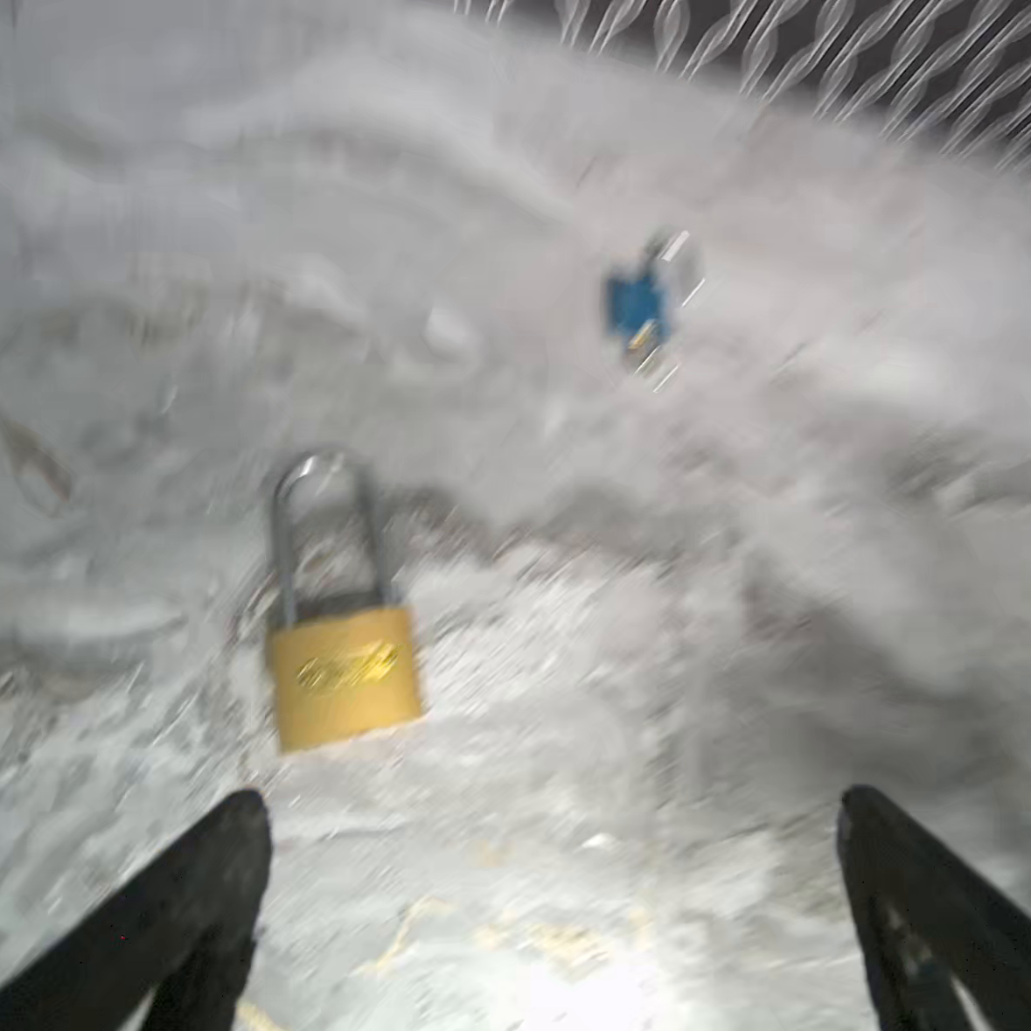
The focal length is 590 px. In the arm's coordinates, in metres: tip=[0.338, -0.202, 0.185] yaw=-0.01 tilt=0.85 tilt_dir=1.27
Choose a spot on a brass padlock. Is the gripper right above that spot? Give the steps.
Brass padlock: pixel (342, 661)
Going straight down, the gripper lands at: (421, 756)
Offset right in the picture ~ -0.036 m
Offset up in the picture ~ 0.036 m
Picture right, in the arm's axes = (cos(yaw), sin(yaw)) = (cos(-0.01), sin(-0.01)) = (1.000, -0.010)
Picture up, in the arm's axes = (-sin(yaw), cos(yaw)) = (0.010, 1.000)
Move = offset right * picture right + offset up * picture up = -0.036 * (1.000, -0.010) + 0.036 * (0.010, 1.000) = (-0.036, 0.036) m
Target = tip + move = (0.338, -0.202) + (-0.036, 0.036) = (0.302, -0.166) m
Distance to move = sqrt((-0.036)**2 + 0.036**2) = 0.051 m
Lined up (within 0.02 m)? 0.051 >= 0.02, so no
